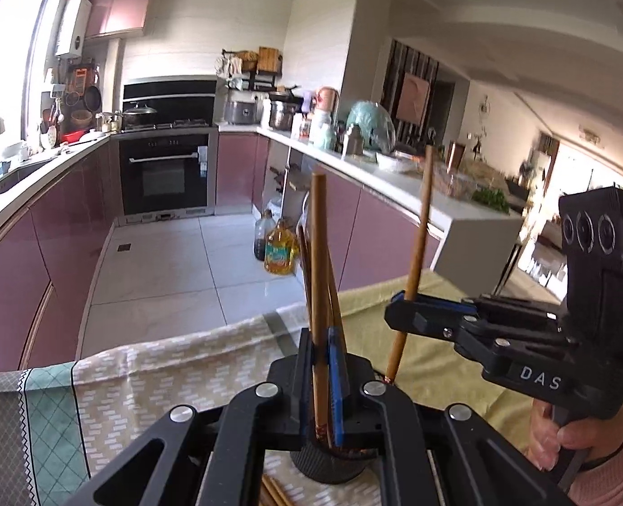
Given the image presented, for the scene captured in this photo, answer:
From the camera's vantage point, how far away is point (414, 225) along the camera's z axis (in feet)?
2.655

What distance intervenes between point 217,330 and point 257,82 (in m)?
2.713

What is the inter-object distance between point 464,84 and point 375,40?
3.171m

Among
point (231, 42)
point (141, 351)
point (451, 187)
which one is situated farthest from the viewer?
point (231, 42)

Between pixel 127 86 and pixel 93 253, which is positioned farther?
pixel 127 86

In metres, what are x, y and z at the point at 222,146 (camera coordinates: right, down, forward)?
(-0.722, -0.871, 2.071)

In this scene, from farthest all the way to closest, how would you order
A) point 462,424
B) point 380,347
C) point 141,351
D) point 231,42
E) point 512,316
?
point 231,42, point 380,347, point 141,351, point 512,316, point 462,424

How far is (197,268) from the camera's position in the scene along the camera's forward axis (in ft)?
5.470

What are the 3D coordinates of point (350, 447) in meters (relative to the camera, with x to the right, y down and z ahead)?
(0.011, 0.056, 0.066)

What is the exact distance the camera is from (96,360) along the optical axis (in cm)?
24.3

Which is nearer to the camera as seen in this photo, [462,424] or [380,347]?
[462,424]

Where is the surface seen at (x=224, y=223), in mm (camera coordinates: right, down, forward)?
(-729, -254, 2253)

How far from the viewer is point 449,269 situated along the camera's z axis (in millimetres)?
792

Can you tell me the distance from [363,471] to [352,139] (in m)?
1.355

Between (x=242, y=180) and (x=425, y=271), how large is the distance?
81.13 inches

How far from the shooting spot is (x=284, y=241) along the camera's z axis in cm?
169.3

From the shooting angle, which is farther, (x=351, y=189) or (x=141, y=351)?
(x=351, y=189)

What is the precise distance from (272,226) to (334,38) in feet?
4.676

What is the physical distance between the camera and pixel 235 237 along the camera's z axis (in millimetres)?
2089

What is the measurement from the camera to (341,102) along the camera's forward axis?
162.2cm

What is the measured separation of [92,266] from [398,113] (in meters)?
3.672

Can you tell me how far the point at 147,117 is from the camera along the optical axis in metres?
1.802

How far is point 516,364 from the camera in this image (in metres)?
0.087
